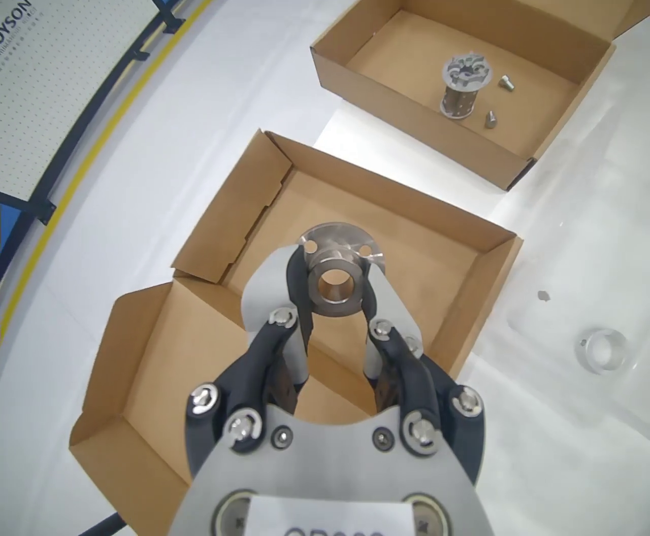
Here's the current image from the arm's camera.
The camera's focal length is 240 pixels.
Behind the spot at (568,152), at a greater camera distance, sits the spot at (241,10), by 103.6 cm.
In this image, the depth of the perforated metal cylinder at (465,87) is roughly 26.0 cm.
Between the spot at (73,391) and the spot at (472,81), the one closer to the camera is the spot at (472,81).
